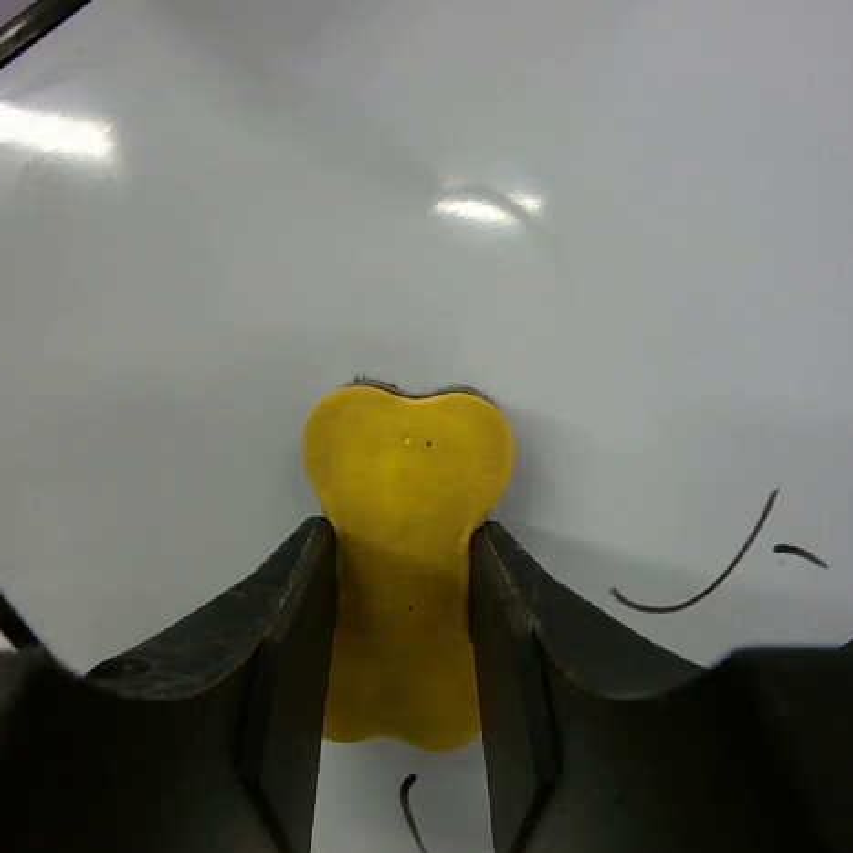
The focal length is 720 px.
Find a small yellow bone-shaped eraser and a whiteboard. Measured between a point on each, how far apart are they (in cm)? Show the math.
Small yellow bone-shaped eraser: at (406, 470), depth ≈ 13.5 cm
Whiteboard: at (678, 227), depth ≈ 14.8 cm
Offset in the image plane ≈ 7.5 cm
Depth offset = 14.8 - 13.5 = 1.3 cm
Total distance = √(offset in the image plane² + depth offset²) = √(7.5² + 1.3²) = 7.6 cm
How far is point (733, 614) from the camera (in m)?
0.159
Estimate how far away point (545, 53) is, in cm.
14.4
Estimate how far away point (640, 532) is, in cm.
15.8
